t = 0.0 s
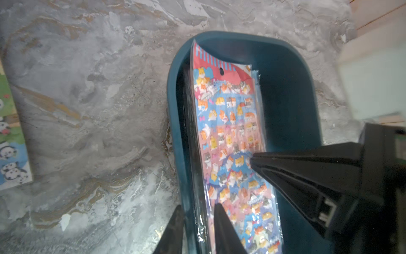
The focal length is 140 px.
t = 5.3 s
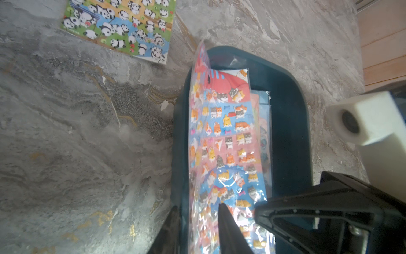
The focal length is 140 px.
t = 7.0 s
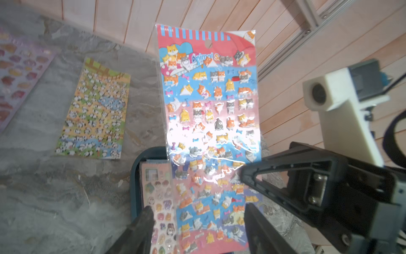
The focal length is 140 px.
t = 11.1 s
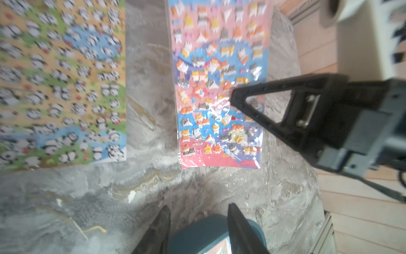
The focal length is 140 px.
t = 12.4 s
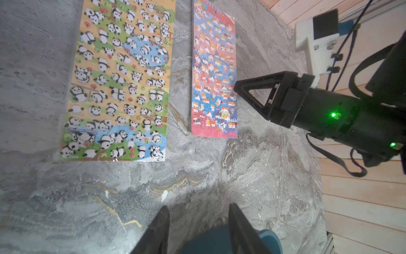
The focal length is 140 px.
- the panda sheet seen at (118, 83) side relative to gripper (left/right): left
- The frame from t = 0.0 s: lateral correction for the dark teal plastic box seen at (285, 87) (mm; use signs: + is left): -99
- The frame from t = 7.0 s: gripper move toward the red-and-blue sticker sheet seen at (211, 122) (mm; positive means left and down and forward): (-11, -33, 60)
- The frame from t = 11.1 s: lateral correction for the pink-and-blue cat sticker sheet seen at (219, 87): right
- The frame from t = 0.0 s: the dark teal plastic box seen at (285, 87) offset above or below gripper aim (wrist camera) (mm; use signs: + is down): -55
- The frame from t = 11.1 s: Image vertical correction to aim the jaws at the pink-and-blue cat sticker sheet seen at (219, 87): up
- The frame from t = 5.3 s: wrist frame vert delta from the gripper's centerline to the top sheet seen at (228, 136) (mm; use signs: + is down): -15
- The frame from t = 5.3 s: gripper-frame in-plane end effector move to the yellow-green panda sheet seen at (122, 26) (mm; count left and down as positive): (80, -111)
